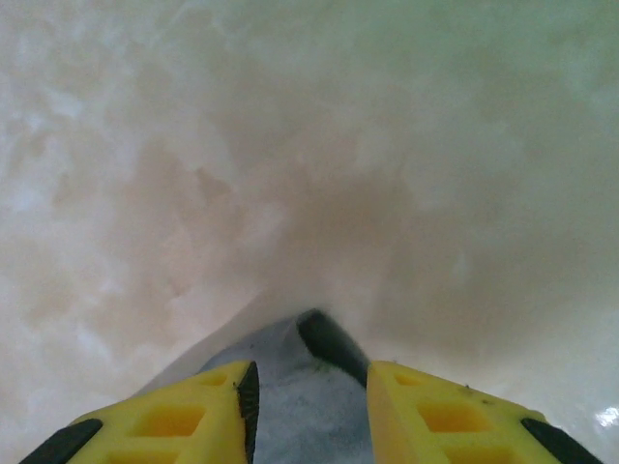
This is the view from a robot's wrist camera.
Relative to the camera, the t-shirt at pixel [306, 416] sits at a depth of 111 mm.
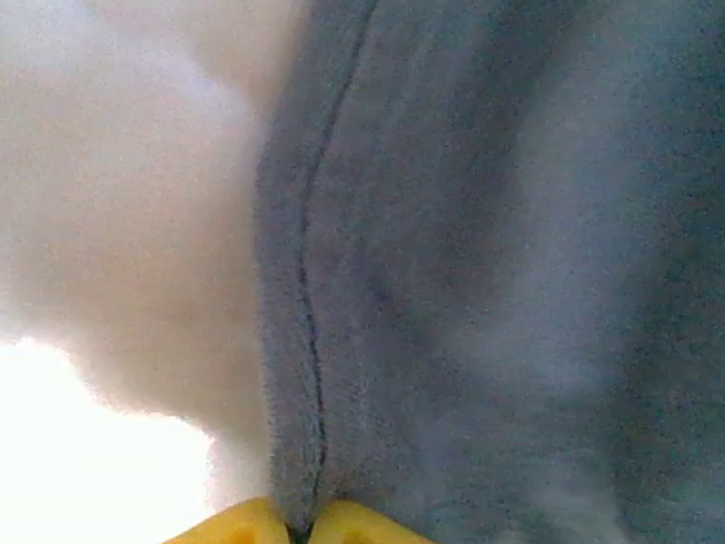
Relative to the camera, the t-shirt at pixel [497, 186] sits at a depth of 96 mm.
